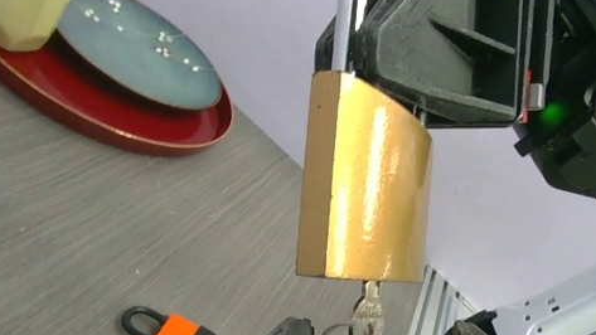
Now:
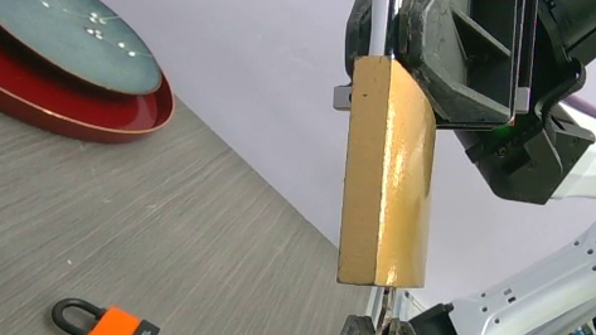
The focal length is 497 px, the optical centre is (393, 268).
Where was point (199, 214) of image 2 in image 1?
[255, 221]
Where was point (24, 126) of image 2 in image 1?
[100, 146]
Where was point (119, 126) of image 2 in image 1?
[182, 140]
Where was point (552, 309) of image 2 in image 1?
out of view
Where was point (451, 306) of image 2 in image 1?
[495, 313]
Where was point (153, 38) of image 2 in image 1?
[215, 51]
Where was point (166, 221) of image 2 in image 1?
[225, 229]
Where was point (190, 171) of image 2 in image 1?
[248, 180]
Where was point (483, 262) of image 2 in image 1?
[535, 264]
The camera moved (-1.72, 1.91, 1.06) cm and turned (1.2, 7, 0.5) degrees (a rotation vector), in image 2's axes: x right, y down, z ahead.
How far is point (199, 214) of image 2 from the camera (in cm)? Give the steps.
Same point in image 1: (255, 221)
Lens distortion: small
Without the rotation = (255, 221) rotated by (-1.2, -7, -0.5) degrees = (187, 231)
Disparity in y = 231 - 214 = 17 px
Pixels from centre = 231 - 268 = -37 px
Depth = (focal length * move down - pixels from centre * move ahead) / disparity = (497 * 1.91 - (-37) * 1.06) / 17 = (949.27 - (-39.22)) / 17 = 988.49 / 17 = 58.1 cm
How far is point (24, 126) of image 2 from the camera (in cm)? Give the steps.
Same point in image 1: (100, 146)
Lens distortion: small
Without the rotation = (100, 146) rotated by (-1.2, -7, -0.5) degrees = (12, 150)
Disparity in y = 150 - 126 = 24 px
Pixels from centre = 150 - 268 = -118 px
Depth = (focal length * move down - pixels from centre * move ahead) / disparity = (497 * 1.91 - (-118) * 1.06) / 24 = (949.27 - (-125.08)) / 24 = 1074.35 / 24 = 44.8 cm
